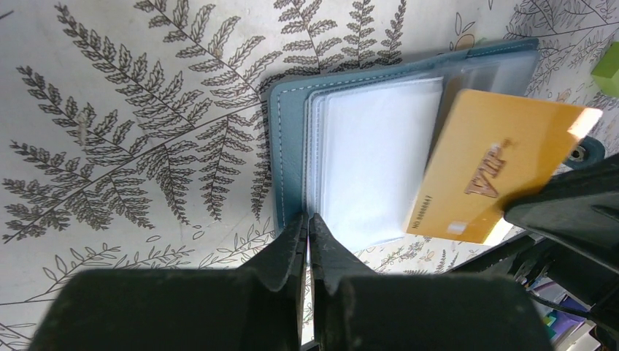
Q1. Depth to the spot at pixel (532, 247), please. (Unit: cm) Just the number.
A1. 37.4

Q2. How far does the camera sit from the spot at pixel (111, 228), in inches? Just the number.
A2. 4.3

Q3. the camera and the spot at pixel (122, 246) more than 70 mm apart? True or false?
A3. true

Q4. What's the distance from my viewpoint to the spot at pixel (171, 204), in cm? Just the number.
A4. 11.6

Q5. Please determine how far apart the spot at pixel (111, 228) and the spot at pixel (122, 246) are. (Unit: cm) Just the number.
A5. 0.9

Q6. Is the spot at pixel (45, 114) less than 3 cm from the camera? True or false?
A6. false

